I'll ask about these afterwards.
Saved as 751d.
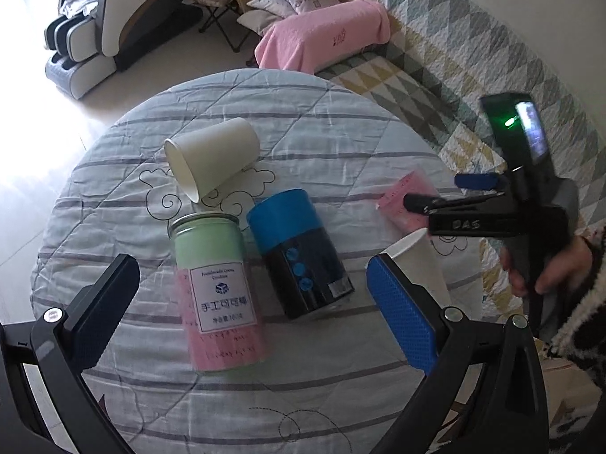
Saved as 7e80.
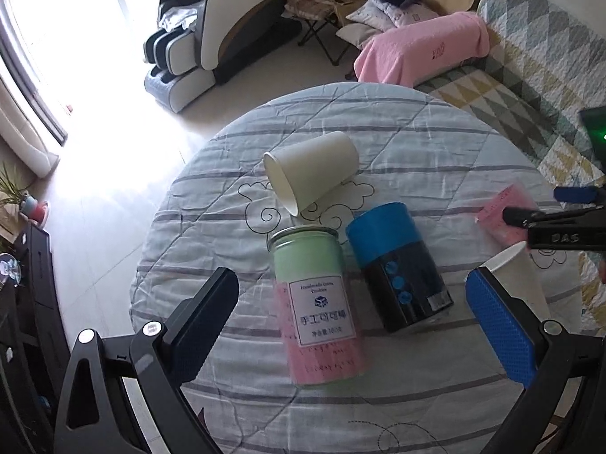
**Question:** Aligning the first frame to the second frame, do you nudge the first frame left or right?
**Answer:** right

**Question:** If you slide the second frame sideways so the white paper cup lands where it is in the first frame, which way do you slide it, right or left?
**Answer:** left

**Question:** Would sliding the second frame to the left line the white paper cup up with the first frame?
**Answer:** yes

